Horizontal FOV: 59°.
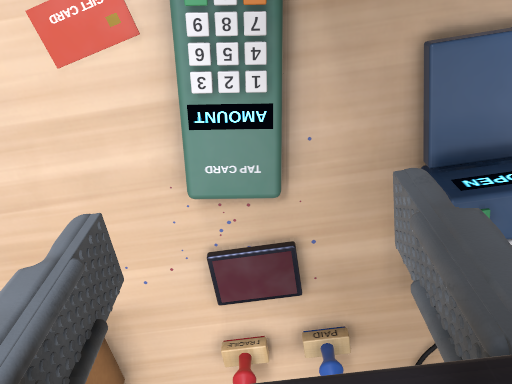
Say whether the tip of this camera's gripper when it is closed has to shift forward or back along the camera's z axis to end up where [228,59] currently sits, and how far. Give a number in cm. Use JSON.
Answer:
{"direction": "forward", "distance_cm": 23.6}

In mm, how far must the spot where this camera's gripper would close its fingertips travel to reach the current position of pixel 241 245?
359

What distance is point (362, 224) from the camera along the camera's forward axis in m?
0.496

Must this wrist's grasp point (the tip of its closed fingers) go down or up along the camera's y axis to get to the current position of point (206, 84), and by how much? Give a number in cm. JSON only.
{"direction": "up", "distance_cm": 10.7}

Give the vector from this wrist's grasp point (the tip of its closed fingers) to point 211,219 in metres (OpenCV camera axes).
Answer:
(-0.047, 0.018, 0.341)

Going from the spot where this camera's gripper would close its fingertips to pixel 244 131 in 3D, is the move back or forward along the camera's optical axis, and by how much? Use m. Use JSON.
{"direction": "forward", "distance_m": 0.268}

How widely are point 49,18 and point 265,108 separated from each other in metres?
0.208

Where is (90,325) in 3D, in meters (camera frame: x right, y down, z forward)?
(-0.048, 0.039, 0.132)

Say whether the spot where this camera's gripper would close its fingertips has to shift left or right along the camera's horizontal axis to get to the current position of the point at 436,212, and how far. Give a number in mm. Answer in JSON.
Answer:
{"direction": "right", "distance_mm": 48}

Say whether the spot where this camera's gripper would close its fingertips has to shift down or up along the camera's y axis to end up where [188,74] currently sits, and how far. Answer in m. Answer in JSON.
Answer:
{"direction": "up", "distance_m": 0.115}

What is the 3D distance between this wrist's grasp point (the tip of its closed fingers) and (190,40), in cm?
27.8

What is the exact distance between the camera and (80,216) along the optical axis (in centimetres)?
14.8

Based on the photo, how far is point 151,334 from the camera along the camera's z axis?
0.565 meters

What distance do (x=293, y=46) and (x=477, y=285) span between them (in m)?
0.358

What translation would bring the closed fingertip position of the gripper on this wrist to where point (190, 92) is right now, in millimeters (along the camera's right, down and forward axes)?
(-57, -101, 253)

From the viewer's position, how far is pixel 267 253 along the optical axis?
498mm

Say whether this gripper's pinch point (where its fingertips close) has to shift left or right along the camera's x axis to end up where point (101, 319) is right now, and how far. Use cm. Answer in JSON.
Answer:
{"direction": "left", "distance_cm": 4.4}

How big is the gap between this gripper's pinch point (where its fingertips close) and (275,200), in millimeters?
331

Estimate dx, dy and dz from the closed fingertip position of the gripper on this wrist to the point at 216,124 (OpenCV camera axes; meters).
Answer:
(-0.035, -0.074, 0.265)

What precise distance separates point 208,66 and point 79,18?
12.4cm
